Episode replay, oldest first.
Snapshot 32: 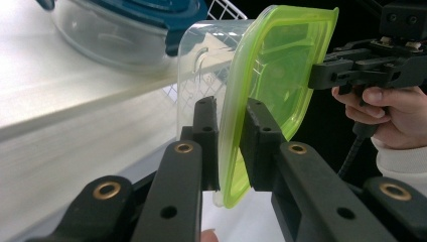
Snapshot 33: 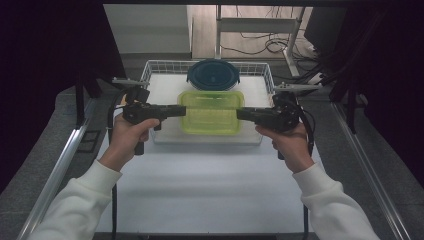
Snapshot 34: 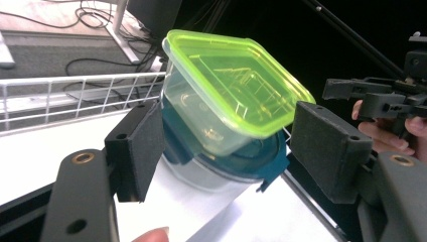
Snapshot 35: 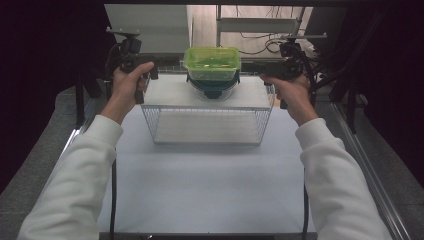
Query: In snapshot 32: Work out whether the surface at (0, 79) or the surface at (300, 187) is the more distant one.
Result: surface at (0, 79)
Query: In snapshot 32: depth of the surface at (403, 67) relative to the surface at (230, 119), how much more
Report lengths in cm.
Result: 8.6
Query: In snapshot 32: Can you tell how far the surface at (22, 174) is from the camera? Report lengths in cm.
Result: 27.8
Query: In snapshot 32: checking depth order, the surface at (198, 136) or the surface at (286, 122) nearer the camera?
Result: surface at (198, 136)
